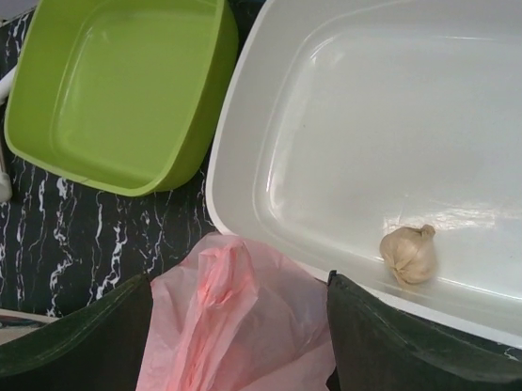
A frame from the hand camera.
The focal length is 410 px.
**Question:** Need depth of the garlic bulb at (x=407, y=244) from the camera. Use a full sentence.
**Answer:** From where the picture was taken, the garlic bulb at (x=407, y=244) is about 13.4 inches away.

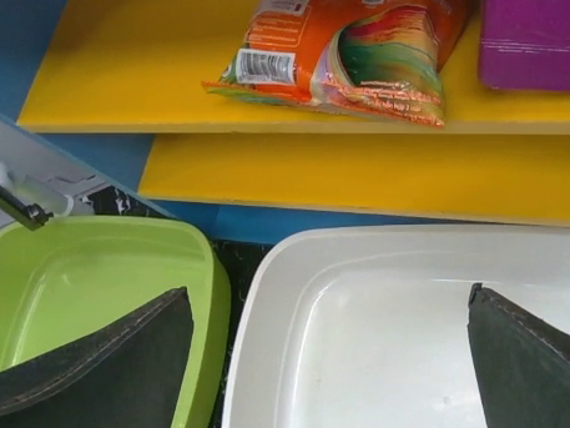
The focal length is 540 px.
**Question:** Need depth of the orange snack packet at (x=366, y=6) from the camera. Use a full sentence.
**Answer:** From where the picture was taken, the orange snack packet at (x=366, y=6) is about 10.6 inches away.

